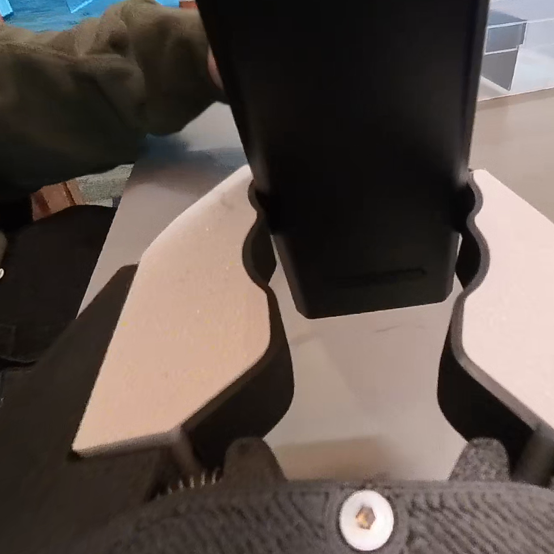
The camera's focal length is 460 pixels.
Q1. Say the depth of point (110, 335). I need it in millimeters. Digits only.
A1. 86

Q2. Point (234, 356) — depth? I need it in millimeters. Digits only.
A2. 78

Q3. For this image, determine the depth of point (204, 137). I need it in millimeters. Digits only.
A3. 429

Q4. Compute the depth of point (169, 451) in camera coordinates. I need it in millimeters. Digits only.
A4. 70

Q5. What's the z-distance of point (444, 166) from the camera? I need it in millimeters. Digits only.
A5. 93

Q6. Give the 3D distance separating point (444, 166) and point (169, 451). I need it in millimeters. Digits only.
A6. 73

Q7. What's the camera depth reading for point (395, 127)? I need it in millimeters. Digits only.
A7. 86

